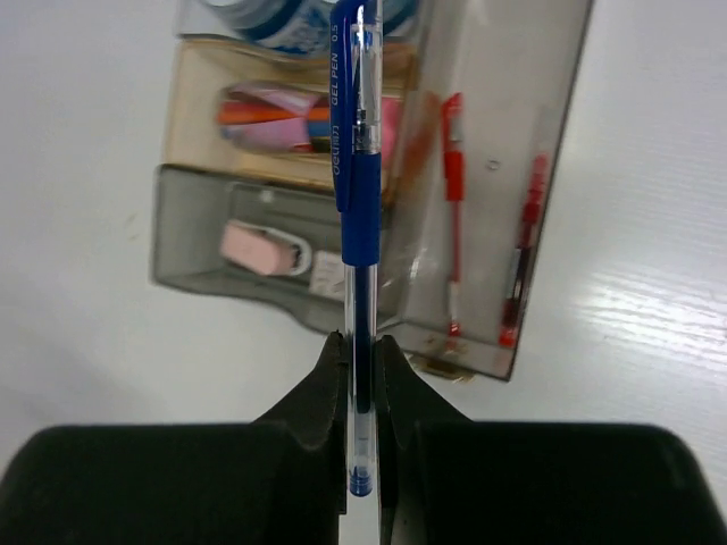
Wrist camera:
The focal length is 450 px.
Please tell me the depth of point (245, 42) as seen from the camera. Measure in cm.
about 27.5 cm
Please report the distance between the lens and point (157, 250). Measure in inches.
about 11.7 in
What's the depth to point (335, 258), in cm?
about 29.5 cm
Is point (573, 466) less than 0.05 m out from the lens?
yes
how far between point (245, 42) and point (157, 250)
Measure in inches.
about 5.7 in
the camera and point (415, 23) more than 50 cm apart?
no
